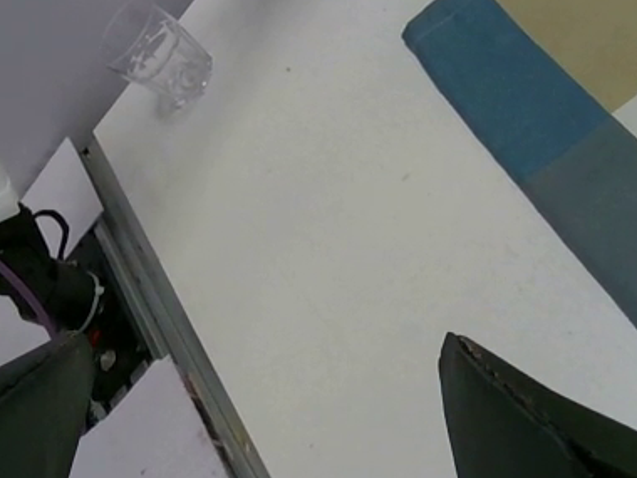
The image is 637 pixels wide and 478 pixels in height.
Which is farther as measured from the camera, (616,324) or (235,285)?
(235,285)

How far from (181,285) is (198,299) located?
30 millimetres

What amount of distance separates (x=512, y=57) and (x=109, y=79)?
22.05 inches

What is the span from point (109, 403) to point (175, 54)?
341 millimetres

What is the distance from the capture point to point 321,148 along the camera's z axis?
20.84 inches

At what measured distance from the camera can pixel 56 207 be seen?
0.77 meters

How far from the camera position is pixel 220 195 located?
58.8 centimetres

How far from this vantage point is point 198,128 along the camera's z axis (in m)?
0.66

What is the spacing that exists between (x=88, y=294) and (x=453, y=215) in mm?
352

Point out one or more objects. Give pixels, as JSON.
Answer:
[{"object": "small clear glass", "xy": [160, 59]}]

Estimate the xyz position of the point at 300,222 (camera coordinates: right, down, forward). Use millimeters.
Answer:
(-14, -12, 508)

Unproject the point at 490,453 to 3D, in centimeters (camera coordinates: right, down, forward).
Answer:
(3.0, 3.7, 11.3)

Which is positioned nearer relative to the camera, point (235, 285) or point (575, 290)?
point (575, 290)

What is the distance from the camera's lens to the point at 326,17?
60.0 cm

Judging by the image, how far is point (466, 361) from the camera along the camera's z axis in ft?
0.42

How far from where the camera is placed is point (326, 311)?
1.489ft

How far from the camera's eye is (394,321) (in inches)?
16.34

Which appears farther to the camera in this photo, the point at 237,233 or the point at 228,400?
the point at 237,233
